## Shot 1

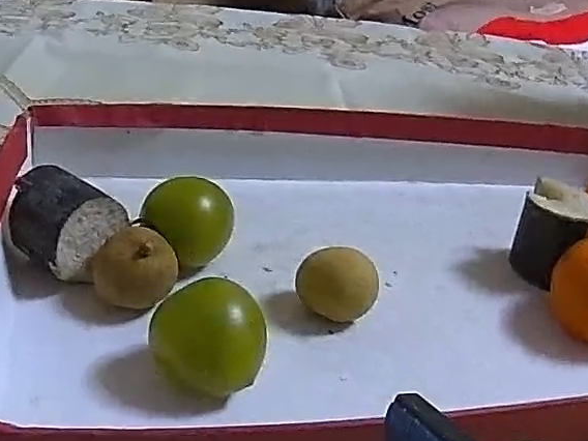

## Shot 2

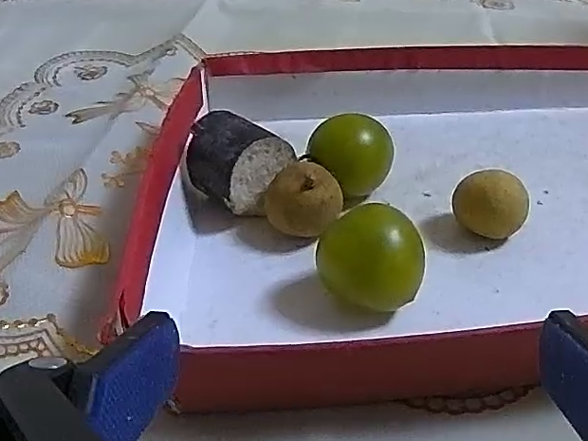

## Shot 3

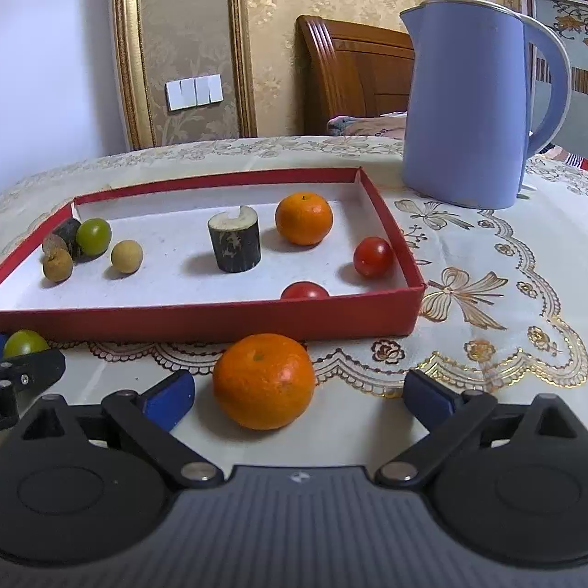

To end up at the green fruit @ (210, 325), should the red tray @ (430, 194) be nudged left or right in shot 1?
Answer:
Left
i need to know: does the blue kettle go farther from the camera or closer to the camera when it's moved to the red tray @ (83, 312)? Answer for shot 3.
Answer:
Closer
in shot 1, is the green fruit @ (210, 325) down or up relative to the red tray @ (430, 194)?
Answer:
Down
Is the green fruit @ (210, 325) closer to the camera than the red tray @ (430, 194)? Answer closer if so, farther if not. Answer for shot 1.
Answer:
Closer
